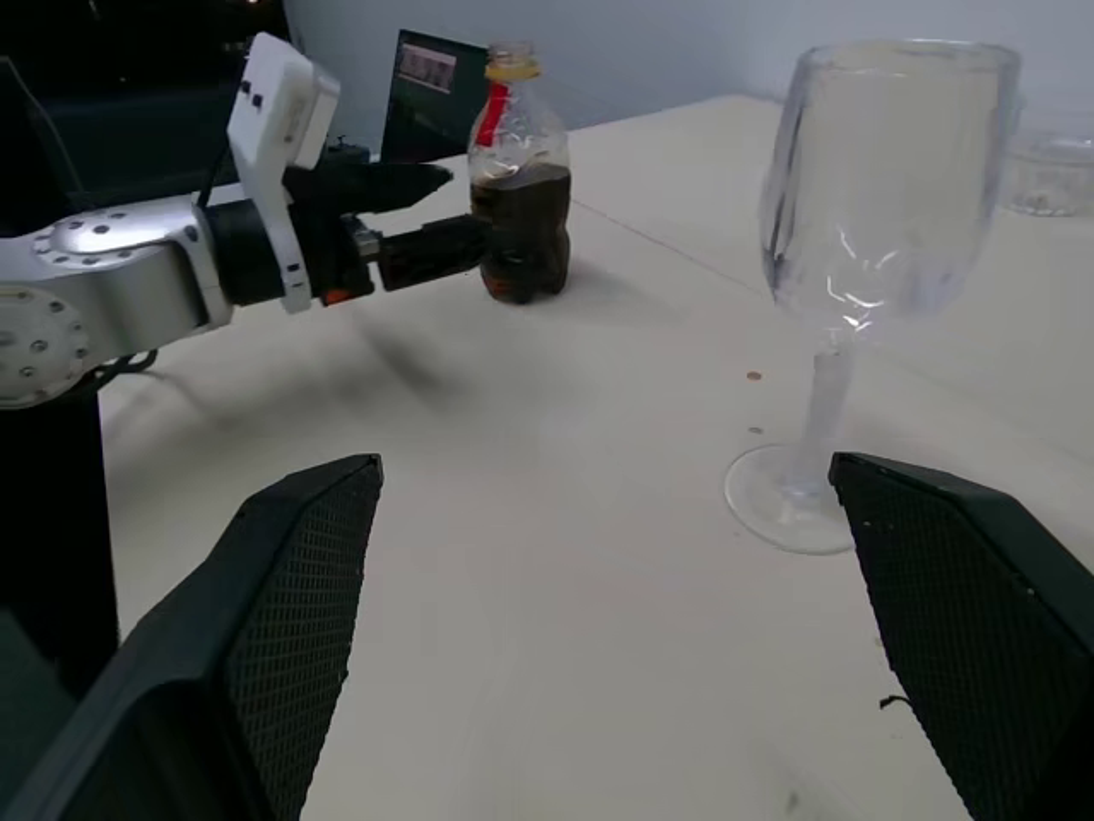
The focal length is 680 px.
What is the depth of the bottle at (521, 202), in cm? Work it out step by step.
Physical size ≈ 14.7 cm
Opposite edges: (510, 43), (529, 300)
Size in the image = √((529 - 510)² + (300 - 43)²) = 258 px
Distance = focal length × physical size / size in the image = 680 × 14.7 / 258 = 38.7 cm
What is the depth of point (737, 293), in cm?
43.9
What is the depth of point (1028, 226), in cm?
49.7
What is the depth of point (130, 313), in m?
0.29
